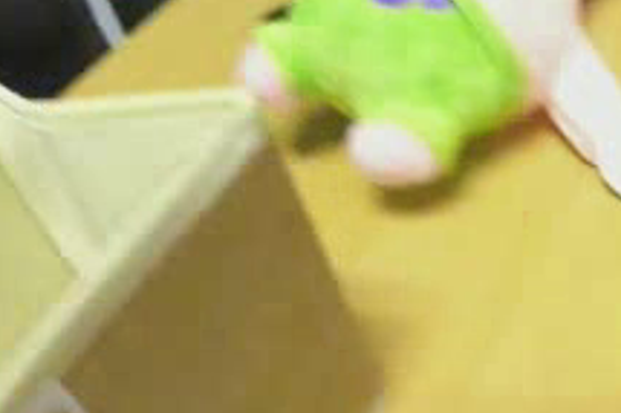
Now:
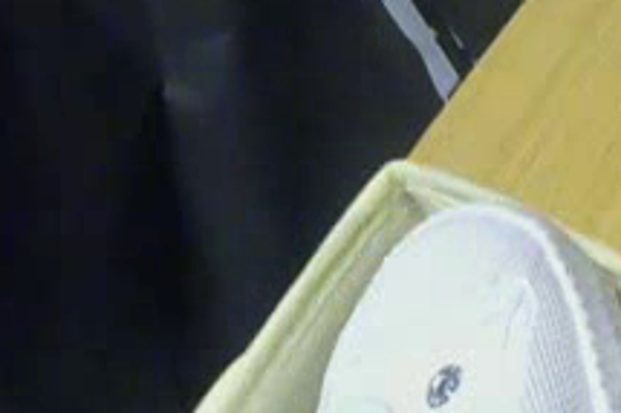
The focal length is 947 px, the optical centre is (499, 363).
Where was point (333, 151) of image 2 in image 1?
hidden
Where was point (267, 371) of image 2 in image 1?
out of view
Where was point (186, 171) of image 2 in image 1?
out of view
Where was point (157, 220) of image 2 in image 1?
out of view
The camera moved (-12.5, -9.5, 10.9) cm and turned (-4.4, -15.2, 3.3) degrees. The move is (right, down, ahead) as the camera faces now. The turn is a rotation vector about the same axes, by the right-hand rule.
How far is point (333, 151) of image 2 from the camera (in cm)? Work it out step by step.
In image 1: hidden, so can't triangulate
Estimated depth ≈ 90.9 cm
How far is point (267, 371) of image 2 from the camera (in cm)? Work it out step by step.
In image 1: out of view, so can't triangulate
Estimated depth ≈ 23.2 cm
